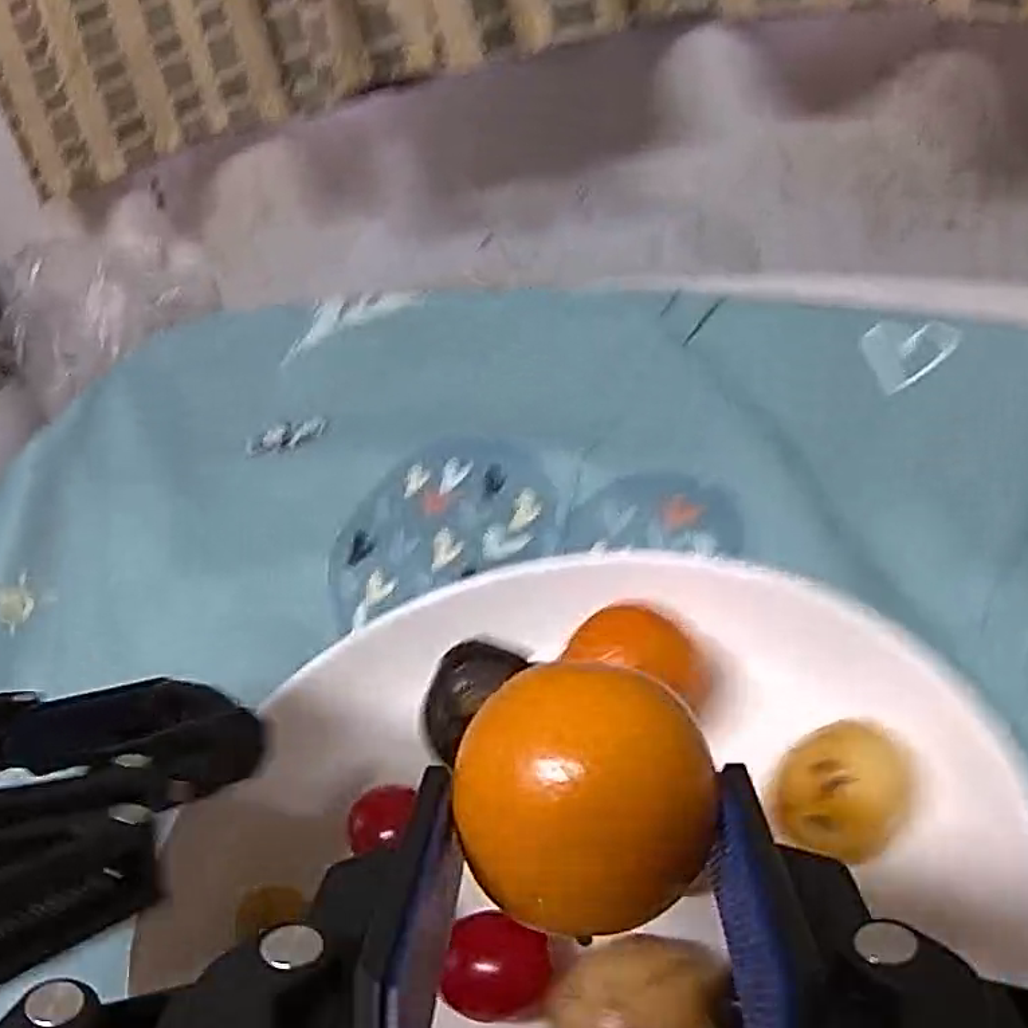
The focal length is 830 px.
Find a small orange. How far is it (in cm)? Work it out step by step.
Position in the image: (628, 634)
Endpoints: (582, 623), (709, 672)
Size in pixels = √((709 - 582)² + (672 - 623)²) = 136 px
Real size ≈ 3.9 cm
Depth = focal length × real size / size in pixels = 830 × 3.9 / 136 = 23.8 cm
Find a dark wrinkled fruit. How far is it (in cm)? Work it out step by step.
Position in the image: (471, 670)
Endpoints: (426, 737), (497, 646)
Size in pixels = √((497 - 426)² + (737 - 646)²) = 115 px
Real size ≈ 3.6 cm
Depth = focal length × real size / size in pixels = 830 × 3.6 / 115 = 26.0 cm
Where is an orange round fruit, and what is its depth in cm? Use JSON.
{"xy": [584, 773], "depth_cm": 9.9}
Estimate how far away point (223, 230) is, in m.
1.027
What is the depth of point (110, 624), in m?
0.353
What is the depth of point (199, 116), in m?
0.852
